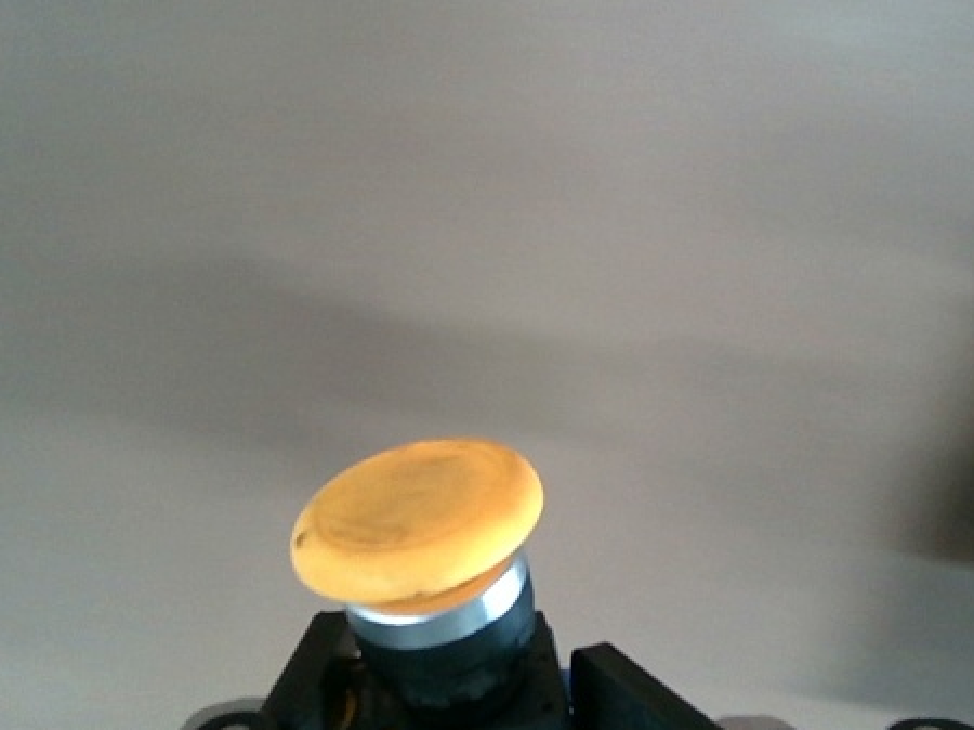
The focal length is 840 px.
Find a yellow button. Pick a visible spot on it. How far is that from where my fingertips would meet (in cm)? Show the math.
Where the fingertips would meet: at (473, 656), depth ~ 16.4 cm
Yellow button: at (412, 529), depth ~ 11.1 cm
Ahead = object depth - fingertip depth = 11.1 - 16.4 = -5.3 cm
Right of the fingertips ~ -0.5 cm
Down from the fingertips ~ -3.7 cm
Straight-line distance = sqrt(ahead**2 + right**2 + down**2) = sqrt((-5.3)**2 + (-0.5)**2 + (-3.7)**2) = 6.5 cm
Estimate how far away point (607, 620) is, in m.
0.29
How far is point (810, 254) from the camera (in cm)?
23.3
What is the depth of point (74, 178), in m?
0.23
